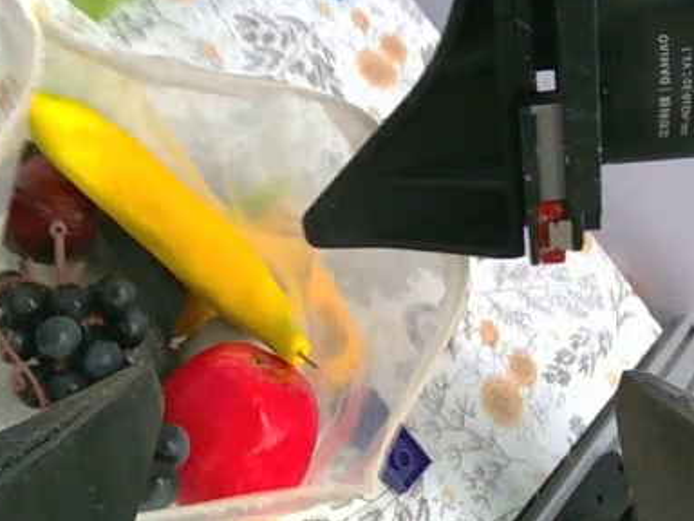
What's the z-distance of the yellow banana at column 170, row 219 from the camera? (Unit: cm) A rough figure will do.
36 centimetres.
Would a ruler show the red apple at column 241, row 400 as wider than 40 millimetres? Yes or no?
Yes.
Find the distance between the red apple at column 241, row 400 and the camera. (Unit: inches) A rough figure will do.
13 inches.
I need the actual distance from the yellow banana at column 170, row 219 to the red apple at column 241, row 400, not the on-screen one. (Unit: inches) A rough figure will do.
4 inches.
